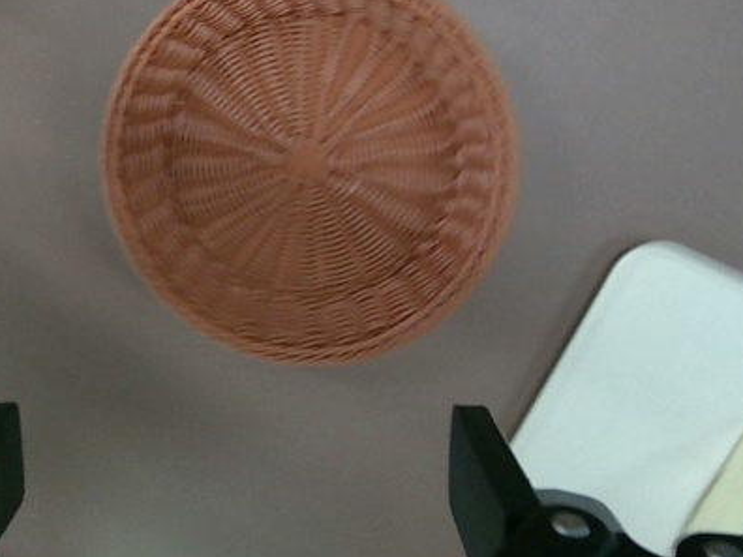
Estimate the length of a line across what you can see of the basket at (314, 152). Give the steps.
True size ≈ 29.0 cm
Edges: (106, 158), (518, 158)
Size in pixels = 518 - 106 = 412 px
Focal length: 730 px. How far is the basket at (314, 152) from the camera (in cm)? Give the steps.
Distance from the camera = focal length × true size / size in pixels = 730 × 29.0 / 412 = 51.4 cm
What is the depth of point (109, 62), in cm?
56.8
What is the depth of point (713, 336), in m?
0.556
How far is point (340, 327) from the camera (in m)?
0.549
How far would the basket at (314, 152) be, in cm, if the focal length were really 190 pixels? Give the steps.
Distance from the camera = focal length × true size / size in pixels = 190 × 29.0 / 412 = 13.4 cm
